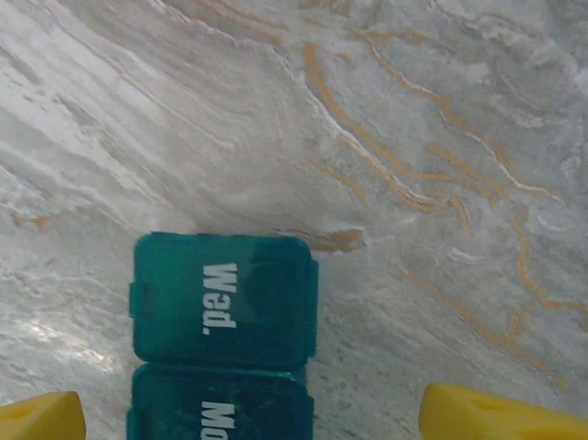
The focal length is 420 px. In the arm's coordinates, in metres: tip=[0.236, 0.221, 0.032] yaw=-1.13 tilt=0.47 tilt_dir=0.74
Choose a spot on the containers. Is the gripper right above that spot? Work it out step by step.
Containers: pixel (221, 345)
Going straight down, the gripper lands at: (252, 408)
Error right in the image ≈ -0.005 m
Error up in the image ≈ 0.015 m
Image right, in the arm's axes = (cos(yaw), sin(yaw)) = (cos(-1.13), sin(-1.13)) = (0.427, -0.904)
Image up, in the arm's axes = (-sin(yaw), cos(yaw)) = (0.904, 0.427)
Move = error right × image right + error up × image up = -0.005 × (0.427, -0.904) + 0.015 × (0.904, 0.427) = (0.011, 0.011) m
Target = tip + move = (0.236, 0.221) + (0.011, 0.011) = (0.247, 0.232) m
Length of the move = √(0.011² + 0.011²) = 0.016 m
Lined up (within 0.02 m)? 0.016 < 0.02, so yes
